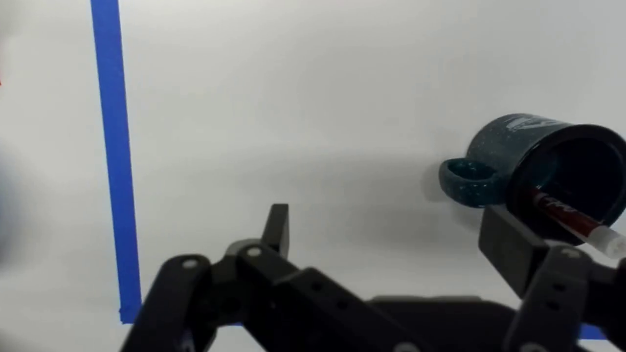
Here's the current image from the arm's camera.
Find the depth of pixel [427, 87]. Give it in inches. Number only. 13.5
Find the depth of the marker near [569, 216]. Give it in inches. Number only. 11.5
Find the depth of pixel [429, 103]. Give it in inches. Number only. 13.7
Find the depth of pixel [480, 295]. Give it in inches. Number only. 16.6
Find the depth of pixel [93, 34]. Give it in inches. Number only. 12.5
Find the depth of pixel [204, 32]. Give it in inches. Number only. 12.6
